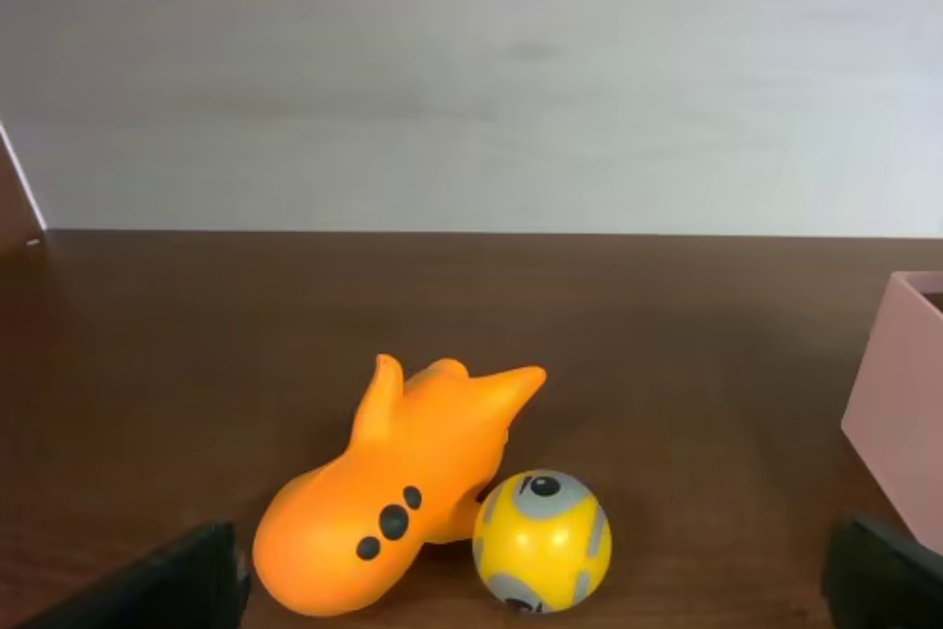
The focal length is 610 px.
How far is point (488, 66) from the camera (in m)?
0.540
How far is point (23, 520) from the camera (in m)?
0.306
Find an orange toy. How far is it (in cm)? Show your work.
Pixel: (384, 501)
Edge pixels: (302, 613), (474, 379)
Size in pixels = sqrt((474 - 302)^2 + (613 - 379)^2) = 290 px
Real size ≈ 12.6 cm
Distance from the camera = focal length * real size / size in pixels = 610 * 12.6 / 290 = 26.5 cm
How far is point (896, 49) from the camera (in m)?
0.518
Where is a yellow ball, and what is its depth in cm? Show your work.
Pixel: (541, 539)
Edge pixels: (542, 471), (542, 612)
Size in pixels = 612 - 471 = 141 px
Real size ≈ 5.5 cm
Distance from the camera = focal length * real size / size in pixels = 610 * 5.5 / 141 = 23.8 cm
